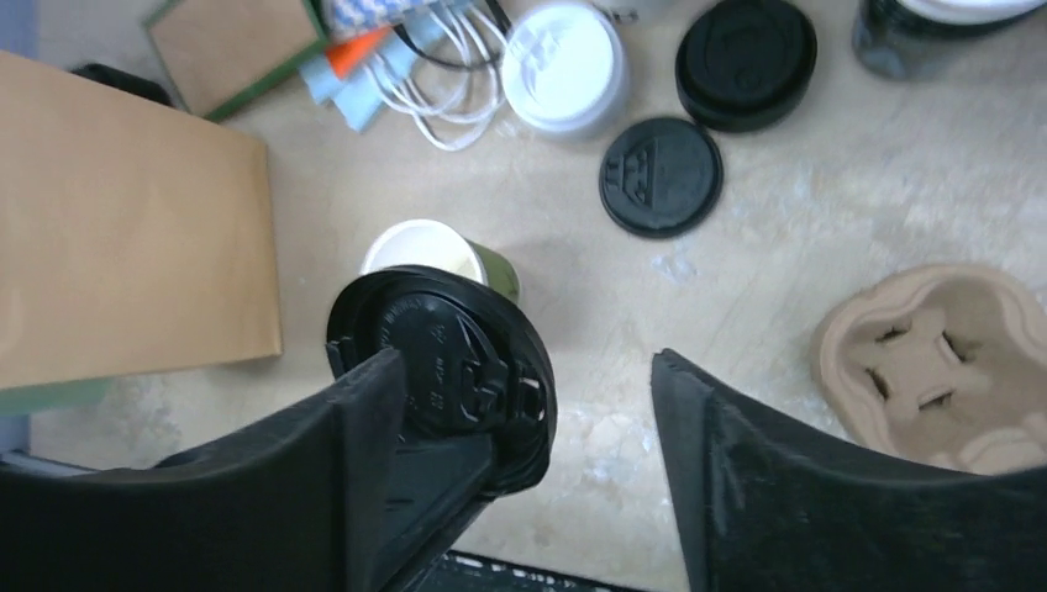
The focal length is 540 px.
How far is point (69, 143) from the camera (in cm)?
34.9
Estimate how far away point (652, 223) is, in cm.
38.3
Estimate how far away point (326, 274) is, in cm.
49.9
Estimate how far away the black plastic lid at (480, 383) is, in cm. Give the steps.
True size ≈ 8.3 cm
Edge pixels: (351, 284), (552, 438)
Size in pixels = √((552 − 351)² + (438 − 284)²) = 253 px
Depth = focal length × true size ÷ size in pixels = 540 × 8.3 ÷ 253 = 17.7 cm
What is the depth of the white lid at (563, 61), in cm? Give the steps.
True size ≈ 8.1 cm
Edge pixels: (501, 74), (614, 52)
Size in pixels = √((614 − 501)² + (74 − 52)²) = 115 px
Depth = focal length × true size ÷ size in pixels = 540 × 8.1 ÷ 115 = 38.0 cm
